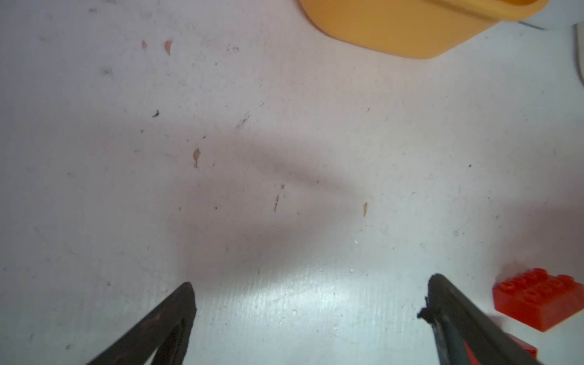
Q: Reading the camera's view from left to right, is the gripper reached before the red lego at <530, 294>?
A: yes
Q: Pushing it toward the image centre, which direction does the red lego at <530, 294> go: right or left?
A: left
